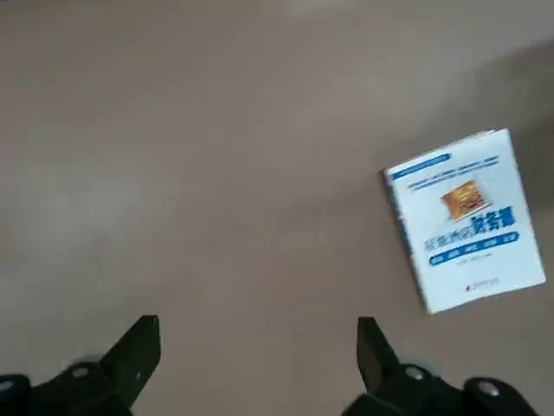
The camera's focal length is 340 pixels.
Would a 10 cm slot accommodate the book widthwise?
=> Nope
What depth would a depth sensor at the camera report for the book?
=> 49.4 cm
